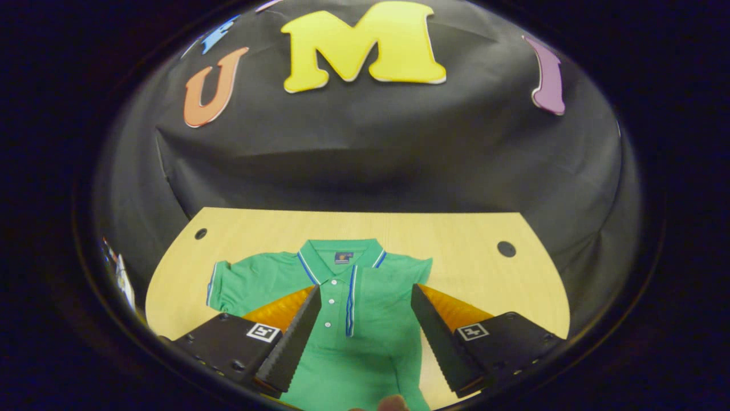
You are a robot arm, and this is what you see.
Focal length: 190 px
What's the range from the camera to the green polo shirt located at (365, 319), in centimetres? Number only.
23.2
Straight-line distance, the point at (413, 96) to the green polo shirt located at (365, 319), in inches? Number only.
18.0
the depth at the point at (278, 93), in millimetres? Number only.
293
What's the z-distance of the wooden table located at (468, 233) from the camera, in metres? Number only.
0.390
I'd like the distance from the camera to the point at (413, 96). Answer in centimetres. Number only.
28.5
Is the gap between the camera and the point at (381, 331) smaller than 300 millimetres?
yes
